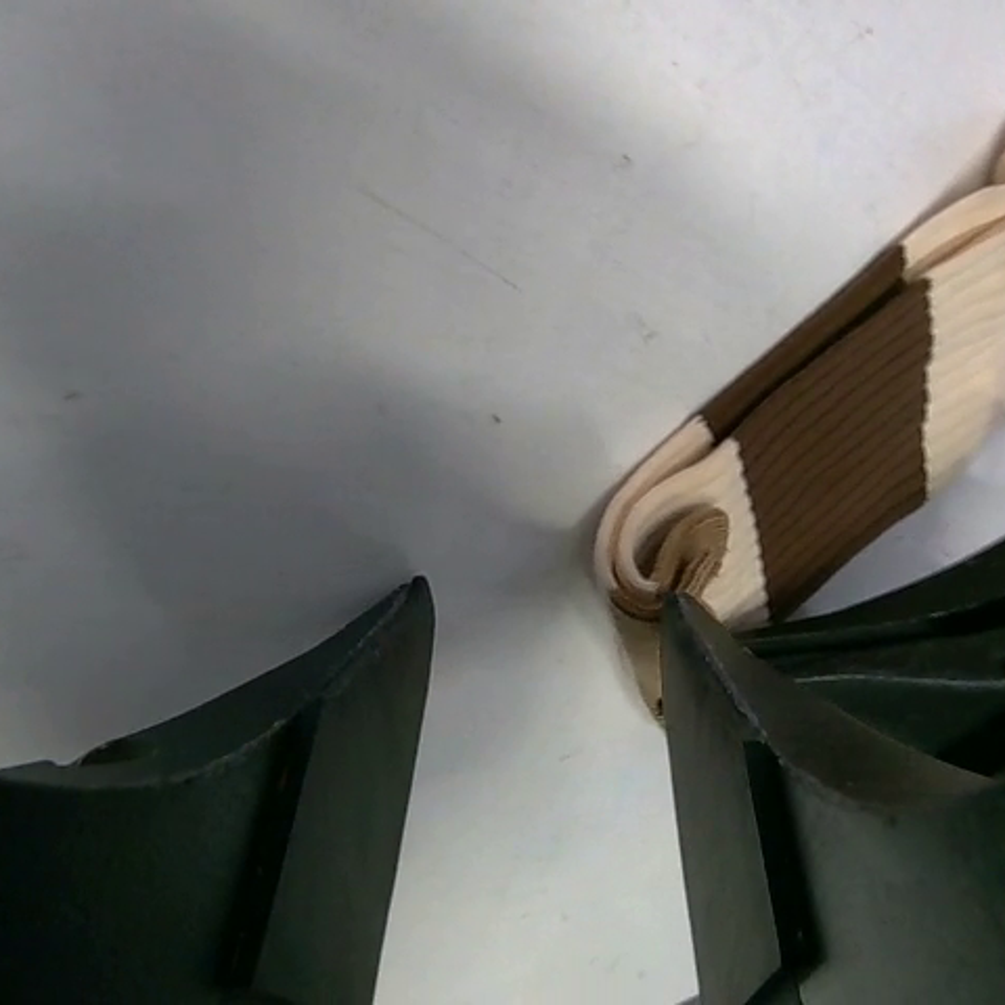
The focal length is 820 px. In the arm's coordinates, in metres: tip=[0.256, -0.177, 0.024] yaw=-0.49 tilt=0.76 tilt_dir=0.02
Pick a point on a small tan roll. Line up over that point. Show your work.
Small tan roll: pixel (675, 562)
Going straight down, the gripper lands at: (492, 563)
Offset right in the image ≈ 0.040 m
Offset up in the image ≈ -0.011 m
Image right, in the arm's axes = (cos(yaw), sin(yaw)) = (cos(-0.49), sin(-0.49)) = (0.882, -0.471)
Image up, in the arm's axes = (-sin(yaw), cos(yaw)) = (0.471, 0.882)
Move = offset right × image right + offset up × image up = 0.040 × (0.882, -0.471) + (-0.011) × (0.471, 0.882) = (0.030, -0.029) m
Target = tip + move = (0.256, -0.177) + (0.030, -0.029) = (0.286, -0.206) m
Distance to move = √(0.030² + (-0.029)²) = 0.042 m
Lined up before moving (within 0.02 m)? 0.042 ≥ 0.02, so no
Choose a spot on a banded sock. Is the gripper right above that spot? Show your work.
Banded sock: pixel (842, 409)
Going straight down, the gripper lands at: (492, 563)
Offset right in the image ≈ 0.092 m
Offset up in the image ≈ 0.012 m
Image right, in the arm's axes = (cos(yaw), sin(yaw)) = (cos(-0.49), sin(-0.49)) = (0.882, -0.471)
Image up, in the arm's axes = (-sin(yaw), cos(yaw)) = (0.471, 0.882)
Move = offset right × image right + offset up × image up = 0.092 × (0.882, -0.471) + 0.012 × (0.471, 0.882) = (0.087, -0.033) m
Target = tip + move = (0.256, -0.177) + (0.087, -0.033) = (0.343, -0.210) m
Distance to move = √(0.087² + (-0.033)²) = 0.093 m
Lined up (within 0.02 m)? 0.093 ≥ 0.02, so no
